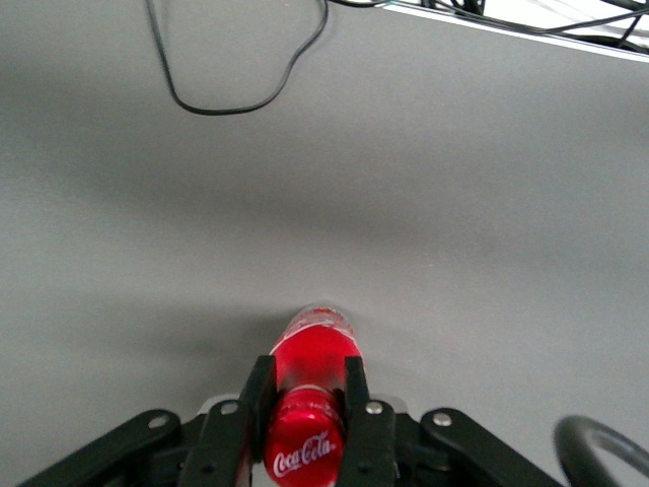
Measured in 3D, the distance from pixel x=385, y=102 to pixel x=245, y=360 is 23.1 centimeters.
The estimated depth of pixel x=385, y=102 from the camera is 31.6 centimeters.
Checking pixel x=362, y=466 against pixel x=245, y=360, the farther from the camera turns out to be pixel x=245, y=360.
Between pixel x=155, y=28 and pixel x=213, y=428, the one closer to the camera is pixel x=213, y=428.
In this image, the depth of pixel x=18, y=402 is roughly 28.0 centimeters.
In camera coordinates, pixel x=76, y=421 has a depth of 28.3 centimeters.
